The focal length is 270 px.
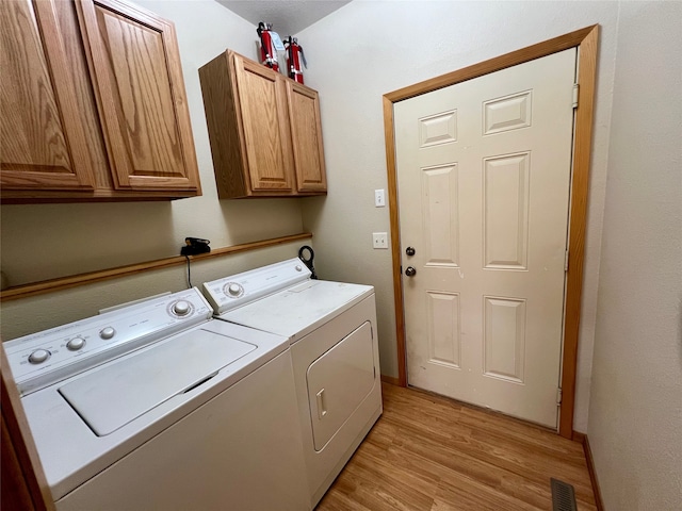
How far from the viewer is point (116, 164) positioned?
1040 mm

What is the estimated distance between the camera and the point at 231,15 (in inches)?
67.8

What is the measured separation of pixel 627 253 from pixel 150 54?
201 cm

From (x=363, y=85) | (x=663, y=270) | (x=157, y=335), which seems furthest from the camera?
(x=363, y=85)

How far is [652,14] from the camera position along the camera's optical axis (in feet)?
2.81

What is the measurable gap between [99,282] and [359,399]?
4.58 feet

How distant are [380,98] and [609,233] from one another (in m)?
1.39

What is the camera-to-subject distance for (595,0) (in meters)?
1.15

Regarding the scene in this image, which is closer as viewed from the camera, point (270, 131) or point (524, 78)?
point (524, 78)

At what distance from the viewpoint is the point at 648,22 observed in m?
0.88

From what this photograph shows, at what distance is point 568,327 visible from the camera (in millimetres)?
1396

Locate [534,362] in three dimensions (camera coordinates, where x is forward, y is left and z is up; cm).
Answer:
(154, -109, -61)

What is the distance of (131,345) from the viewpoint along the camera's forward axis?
1.08 meters

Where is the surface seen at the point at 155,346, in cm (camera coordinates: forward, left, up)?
(110, 76, -37)

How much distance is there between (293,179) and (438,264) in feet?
3.57

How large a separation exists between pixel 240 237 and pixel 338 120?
3.50ft

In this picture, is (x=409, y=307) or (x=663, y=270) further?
(x=409, y=307)

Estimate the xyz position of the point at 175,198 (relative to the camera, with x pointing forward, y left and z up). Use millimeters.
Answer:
(1352, 825, 284)

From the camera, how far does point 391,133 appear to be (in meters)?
1.71

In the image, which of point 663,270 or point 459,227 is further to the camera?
point 459,227

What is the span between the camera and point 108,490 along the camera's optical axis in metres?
0.61

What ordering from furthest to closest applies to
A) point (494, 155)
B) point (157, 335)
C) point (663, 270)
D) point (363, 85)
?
point (363, 85)
point (494, 155)
point (157, 335)
point (663, 270)

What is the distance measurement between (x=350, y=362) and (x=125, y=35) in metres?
1.72
